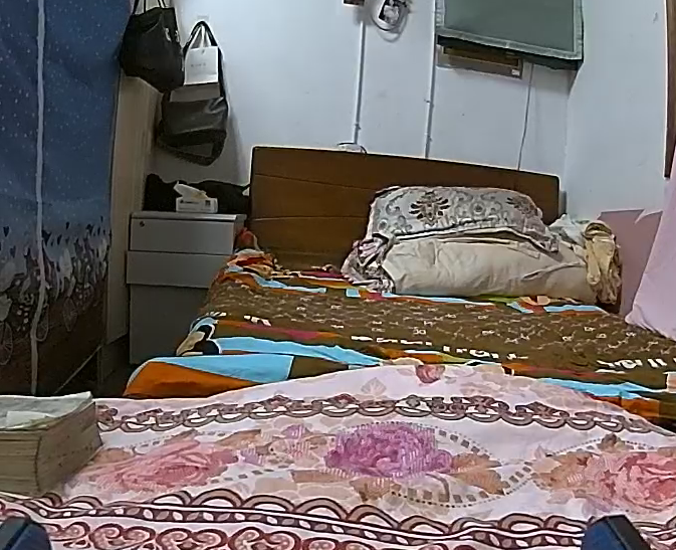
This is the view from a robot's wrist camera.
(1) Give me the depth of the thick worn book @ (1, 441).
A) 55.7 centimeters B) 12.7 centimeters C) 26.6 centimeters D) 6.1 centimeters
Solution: C
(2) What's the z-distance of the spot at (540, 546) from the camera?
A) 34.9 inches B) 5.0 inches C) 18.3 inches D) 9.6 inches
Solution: D
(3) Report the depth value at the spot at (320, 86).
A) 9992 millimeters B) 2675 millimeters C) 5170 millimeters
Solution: B
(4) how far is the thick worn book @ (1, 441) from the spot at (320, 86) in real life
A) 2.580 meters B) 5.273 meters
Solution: A
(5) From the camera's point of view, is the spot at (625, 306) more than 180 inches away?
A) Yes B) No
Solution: B
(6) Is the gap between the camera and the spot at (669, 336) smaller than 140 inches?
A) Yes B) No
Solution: A
